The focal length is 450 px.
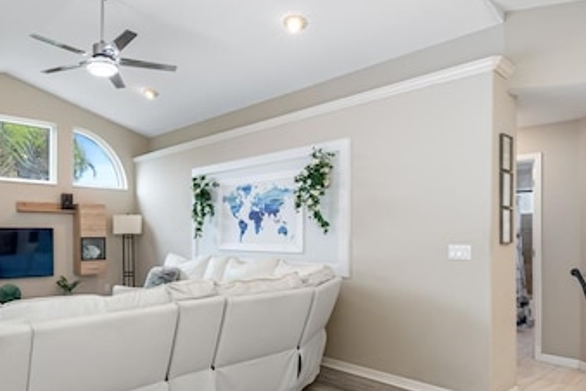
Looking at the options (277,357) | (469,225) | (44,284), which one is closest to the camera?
(277,357)

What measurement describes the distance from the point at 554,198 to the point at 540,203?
12 cm

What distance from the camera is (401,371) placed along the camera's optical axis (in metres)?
4.04

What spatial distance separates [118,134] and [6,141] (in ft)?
5.81

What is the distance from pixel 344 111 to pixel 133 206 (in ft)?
13.7

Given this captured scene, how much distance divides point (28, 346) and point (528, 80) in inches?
158

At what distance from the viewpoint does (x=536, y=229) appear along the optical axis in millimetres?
5135

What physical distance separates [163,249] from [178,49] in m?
3.16

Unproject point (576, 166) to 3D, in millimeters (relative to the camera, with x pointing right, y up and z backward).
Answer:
(2619, 228, -4999)

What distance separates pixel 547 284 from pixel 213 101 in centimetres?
417

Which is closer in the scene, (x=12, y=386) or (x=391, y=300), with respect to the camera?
(x=12, y=386)

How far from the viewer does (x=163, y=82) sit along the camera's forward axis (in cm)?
550

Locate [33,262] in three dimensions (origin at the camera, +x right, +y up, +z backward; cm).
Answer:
(-369, -93, -576)

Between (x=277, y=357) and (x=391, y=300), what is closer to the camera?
(x=277, y=357)

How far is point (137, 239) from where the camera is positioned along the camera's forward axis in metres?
7.13

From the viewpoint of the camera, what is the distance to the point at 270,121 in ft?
17.1

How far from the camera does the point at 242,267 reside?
4.85 meters

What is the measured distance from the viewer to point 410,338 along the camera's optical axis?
13.2 ft

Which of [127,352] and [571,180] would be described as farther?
[571,180]

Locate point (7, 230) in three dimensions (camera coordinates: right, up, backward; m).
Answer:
(-3.91, -0.47, -5.52)

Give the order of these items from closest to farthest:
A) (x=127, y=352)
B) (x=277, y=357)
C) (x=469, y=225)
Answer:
(x=127, y=352)
(x=277, y=357)
(x=469, y=225)

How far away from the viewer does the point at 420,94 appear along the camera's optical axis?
4120 millimetres

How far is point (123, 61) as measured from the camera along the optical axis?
358 cm
